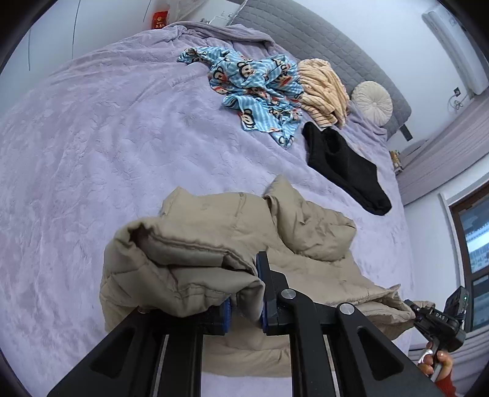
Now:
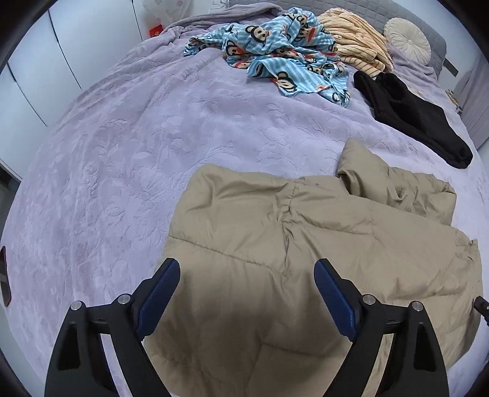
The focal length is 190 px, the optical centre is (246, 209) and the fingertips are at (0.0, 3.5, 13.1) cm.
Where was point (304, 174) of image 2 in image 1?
[241, 190]
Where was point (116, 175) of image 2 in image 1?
[103, 151]
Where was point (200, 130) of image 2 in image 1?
[176, 138]
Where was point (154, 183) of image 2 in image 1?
[135, 168]
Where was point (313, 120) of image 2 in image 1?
[257, 154]
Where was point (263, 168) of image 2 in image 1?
[214, 180]
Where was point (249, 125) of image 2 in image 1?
[212, 145]
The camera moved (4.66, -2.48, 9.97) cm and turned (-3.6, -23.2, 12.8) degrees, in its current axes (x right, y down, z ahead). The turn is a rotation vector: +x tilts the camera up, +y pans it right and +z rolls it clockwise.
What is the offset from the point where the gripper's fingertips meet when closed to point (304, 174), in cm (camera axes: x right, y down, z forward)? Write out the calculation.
Same point in image 1: (241, 190)
Lens distortion: too large to triangulate
Estimated depth ≈ 24.9 cm
Right of the camera ≈ 8.0 cm
Down from the camera ≈ -4.8 cm
Offset = (right, down, depth) - fingertips = (8.0, -4.8, 24.9) - (0.0, 3.5, 13.1) = (8.0, -8.3, 11.8) cm
Is that point where the fingertips would close? no
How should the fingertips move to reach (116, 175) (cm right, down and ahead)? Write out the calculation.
Same point in image 1: (103, 151)
Lens distortion: too large to triangulate
Estimated depth ≈ 24.6 cm
Right of the camera ≈ -20.4 cm
Down from the camera ≈ -5.3 cm
Offset = (right, down, depth) - fingertips = (-20.4, -5.3, 24.6) - (0.0, 3.5, 13.1) = (-20.4, -8.8, 11.5) cm
Is that point where the fingertips would close? no
